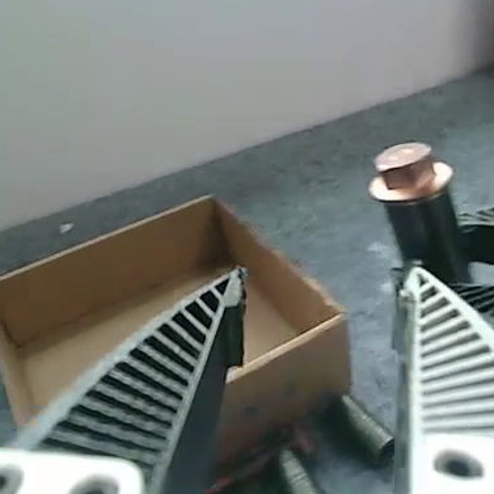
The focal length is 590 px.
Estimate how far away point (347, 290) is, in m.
0.388
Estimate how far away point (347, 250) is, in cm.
42.3
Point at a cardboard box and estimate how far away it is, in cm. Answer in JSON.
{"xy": [59, 312], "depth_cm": 37.5}
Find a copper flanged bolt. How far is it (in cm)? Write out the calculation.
Location: (412, 174)
Edges: (378, 172), (451, 172)
Size in the image = 451 - 378 = 73 px
True size ≈ 2.0 cm
Depth = focal length * true size / size in the image = 590 * 2.0 / 73 = 16.2 cm
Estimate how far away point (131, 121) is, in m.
0.505
